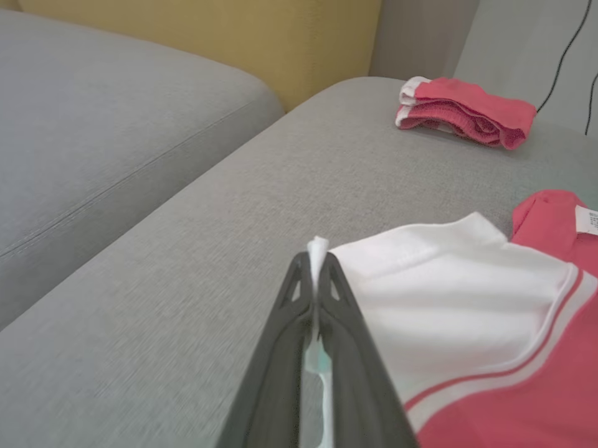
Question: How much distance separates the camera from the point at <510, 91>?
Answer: About 85 centimeters

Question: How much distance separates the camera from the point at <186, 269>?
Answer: About 22 centimeters

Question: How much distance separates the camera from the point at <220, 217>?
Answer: About 27 centimeters

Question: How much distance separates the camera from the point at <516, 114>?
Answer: About 34 centimeters

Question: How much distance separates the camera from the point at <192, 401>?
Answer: About 16 centimeters

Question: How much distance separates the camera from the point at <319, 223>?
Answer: About 25 centimeters

